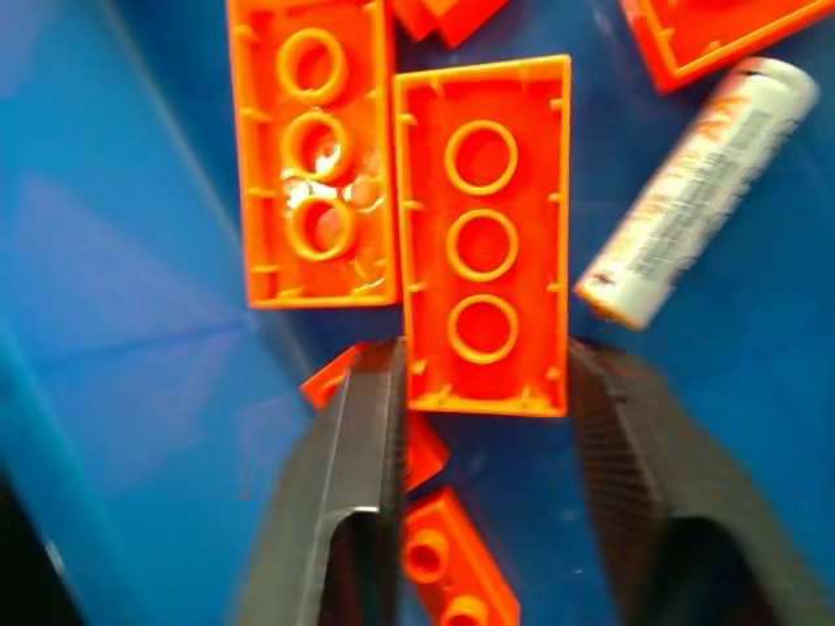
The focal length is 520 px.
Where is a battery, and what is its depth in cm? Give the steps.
Pixel: (763, 98)
Opposite edges: (664, 164), (729, 213)
Size in the image = sqrt((729 - 664)^2 + (213 - 164)^2) = 81 px
Actual size ≈ 1.4 cm
Distance from the camera = focal length * actual size / size in the image = 520 * 1.4 / 81 = 9.0 cm
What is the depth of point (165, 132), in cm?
11.6
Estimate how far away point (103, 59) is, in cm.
11.6
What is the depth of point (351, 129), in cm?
9.8
